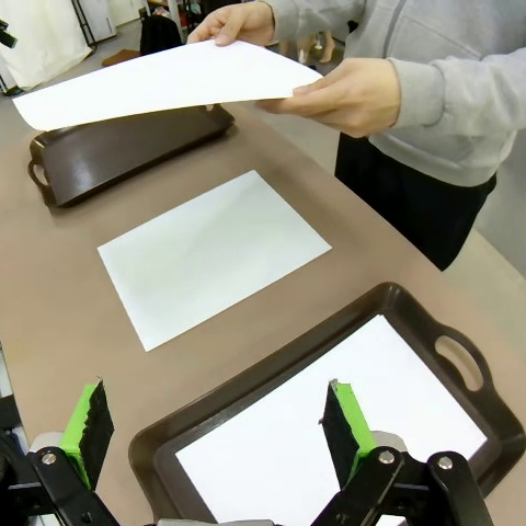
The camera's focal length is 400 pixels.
Turn this picture through a full turn: is the brown tray at 173,498 then on the right or left of it?
(A) left (B) right
A
Suppose a sheet of paper hides the photo's left half. Would most of the brown tray at 173,498 be hidden?
(A) no (B) yes
B
